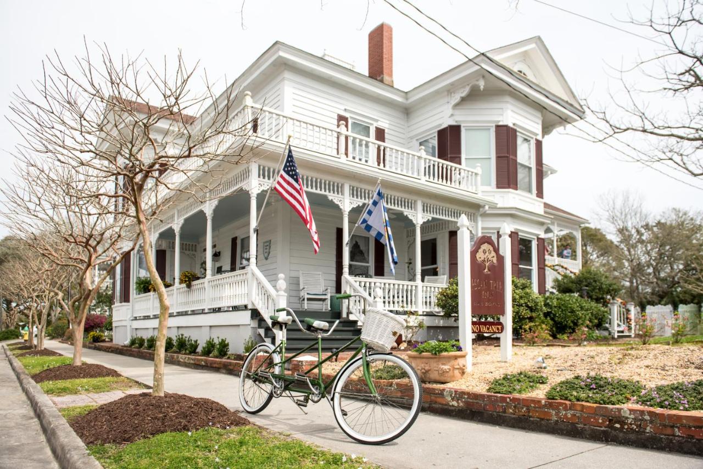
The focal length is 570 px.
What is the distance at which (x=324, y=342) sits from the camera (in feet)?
38.2

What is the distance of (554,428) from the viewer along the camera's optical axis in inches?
219

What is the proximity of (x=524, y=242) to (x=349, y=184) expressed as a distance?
7.53 meters

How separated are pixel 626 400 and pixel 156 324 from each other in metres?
15.0

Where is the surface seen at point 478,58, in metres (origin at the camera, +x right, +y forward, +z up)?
(3.82, 17.14, 5.29)

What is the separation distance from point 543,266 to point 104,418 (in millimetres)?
15998

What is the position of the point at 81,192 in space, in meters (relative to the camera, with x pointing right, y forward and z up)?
(-3.55, 7.50, 0.55)

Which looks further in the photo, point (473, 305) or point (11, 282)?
point (11, 282)

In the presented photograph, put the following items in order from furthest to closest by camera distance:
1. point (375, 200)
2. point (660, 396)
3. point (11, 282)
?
point (11, 282) > point (375, 200) > point (660, 396)

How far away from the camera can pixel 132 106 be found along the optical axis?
24.6 ft

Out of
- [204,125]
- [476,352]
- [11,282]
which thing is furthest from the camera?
[11,282]

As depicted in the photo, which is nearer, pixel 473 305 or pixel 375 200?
pixel 473 305

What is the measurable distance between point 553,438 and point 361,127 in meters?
14.0

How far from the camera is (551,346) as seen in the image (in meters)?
12.1

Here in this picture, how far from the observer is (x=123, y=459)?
443 cm

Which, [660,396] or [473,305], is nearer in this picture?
[660,396]

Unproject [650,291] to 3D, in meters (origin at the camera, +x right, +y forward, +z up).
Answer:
(18.69, 35.62, -3.59)

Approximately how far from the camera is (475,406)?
6297 mm

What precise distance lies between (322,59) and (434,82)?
3894 millimetres

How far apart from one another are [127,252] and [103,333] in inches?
805

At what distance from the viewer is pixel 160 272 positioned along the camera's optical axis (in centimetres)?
2150

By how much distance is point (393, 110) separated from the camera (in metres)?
19.3

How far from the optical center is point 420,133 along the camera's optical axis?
62.4ft
